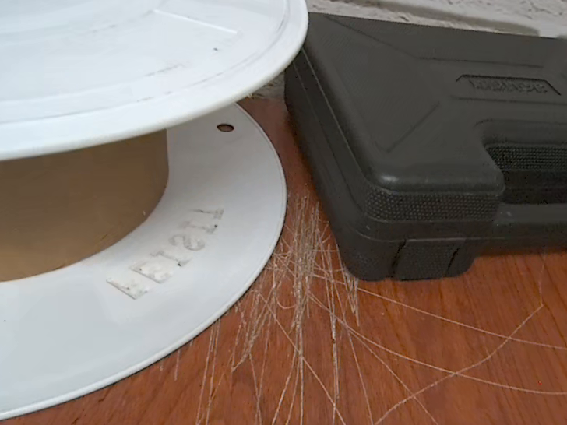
Query: Between pixel (381, 187) and pixel (501, 206), which is nearer the lens?
Result: pixel (381, 187)
Query: How far is pixel (54, 305) from me, looking through this camera?
Result: roughly 9.0 inches
Query: Which sits closer to the camera, pixel (75, 407) or pixel (156, 276), in this frame?
Result: pixel (75, 407)
Query: How far is pixel (272, 5) from where the picture was taken?
Result: roughly 9.2 inches
Query: Find the real distance, not the image one, between pixel (54, 305) and pixel (75, 407).
Result: roughly 1.9 inches
Query: what is distance of pixel (139, 326) to the camera
Result: roughly 8.8 inches
Query: How far from pixel (381, 187) is pixel (501, 206)?
Result: roughly 3.1 inches
